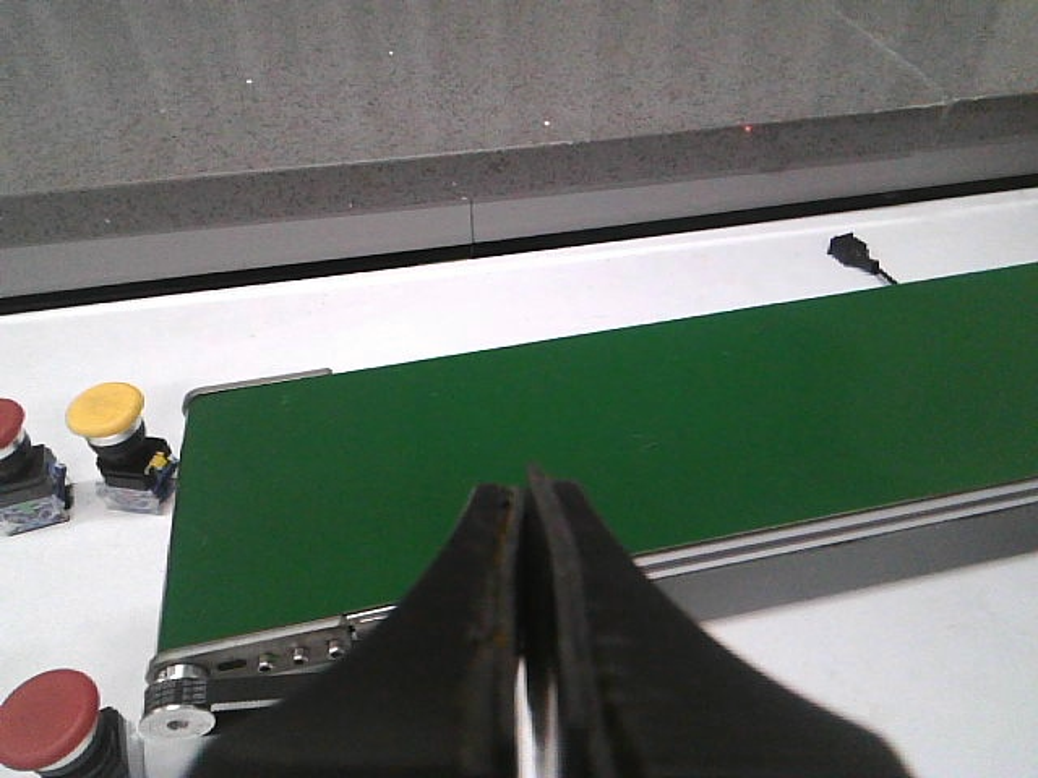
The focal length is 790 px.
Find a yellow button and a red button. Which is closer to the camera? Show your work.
Yellow button: at (106, 409), depth: about 41.8 cm
Red button: at (49, 713), depth: about 30.3 cm
Comparison: 30.3 < 41.8
Closer: red button
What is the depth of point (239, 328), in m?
0.580
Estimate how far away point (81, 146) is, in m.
0.584
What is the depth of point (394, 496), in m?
0.382
